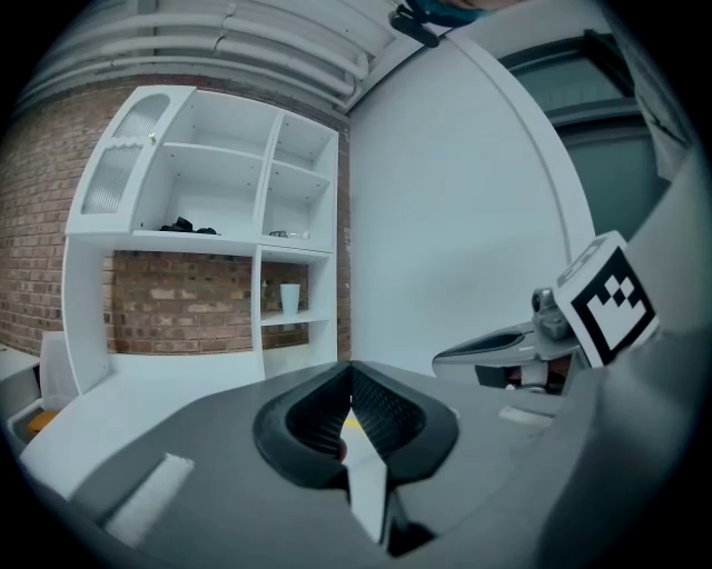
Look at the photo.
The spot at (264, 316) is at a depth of 58.3 centimetres.
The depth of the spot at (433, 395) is 6.1 centimetres.
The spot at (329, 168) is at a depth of 69.5 centimetres.
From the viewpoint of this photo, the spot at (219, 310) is 64.8 centimetres away.
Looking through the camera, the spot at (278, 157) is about 74.7 centimetres away.
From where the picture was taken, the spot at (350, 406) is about 10.2 centimetres away.
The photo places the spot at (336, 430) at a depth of 8.5 centimetres.
